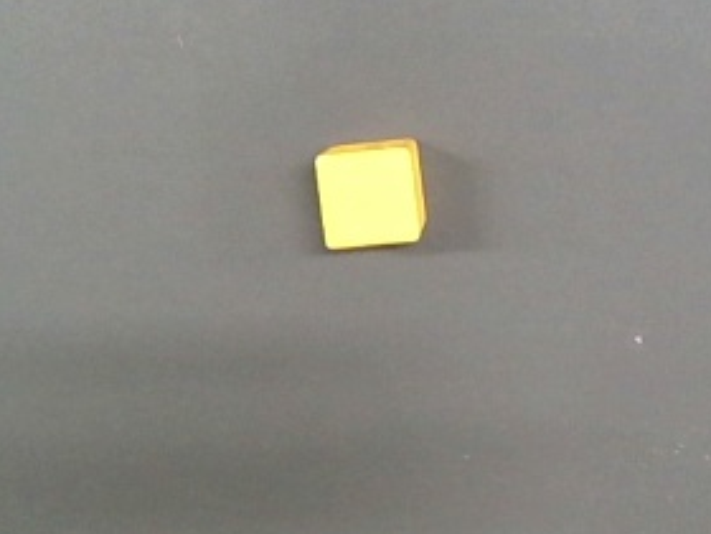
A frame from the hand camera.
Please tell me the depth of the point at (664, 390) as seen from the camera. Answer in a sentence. I'd say 56.8 cm.
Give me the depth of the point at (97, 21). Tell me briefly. Roughly 57.3 cm.
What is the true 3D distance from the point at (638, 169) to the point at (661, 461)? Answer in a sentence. They're about 17.8 cm apart.
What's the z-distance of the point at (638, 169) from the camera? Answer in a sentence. The camera is 54.6 cm from the point at (638, 169).
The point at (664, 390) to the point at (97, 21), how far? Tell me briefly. Close to 38.8 cm.
